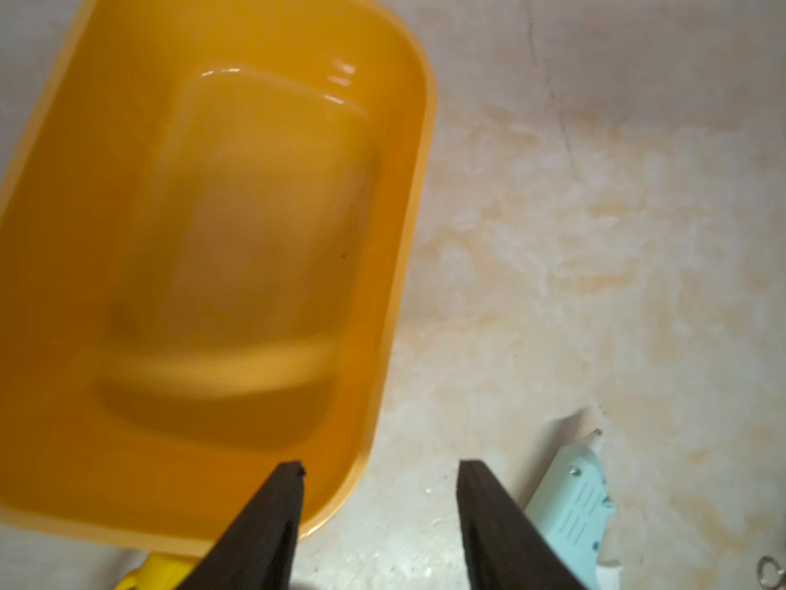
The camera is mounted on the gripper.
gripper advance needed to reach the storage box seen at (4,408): 0.040 m
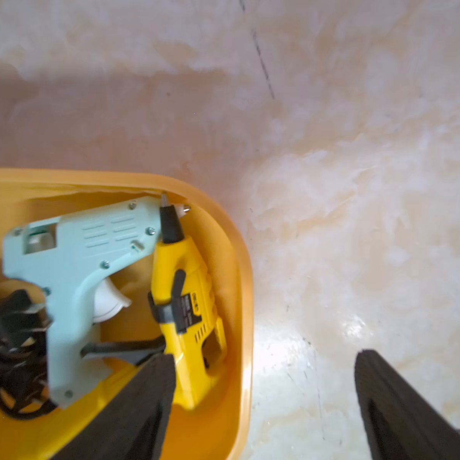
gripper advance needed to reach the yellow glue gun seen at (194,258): 0.072 m
